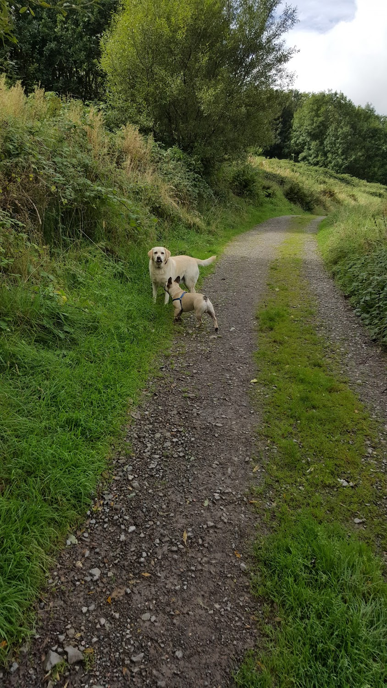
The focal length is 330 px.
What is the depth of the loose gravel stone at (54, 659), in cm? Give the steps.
Endpoints: (56, 652), (47, 672)
Actual span ≈ 11.4 cm
Span in the image = √((56 - 47)² + (672 - 652)²) = 22 px
Distance = focal length · actual span / span in the image = 330 · 11.4 / 22 = 171.0 cm
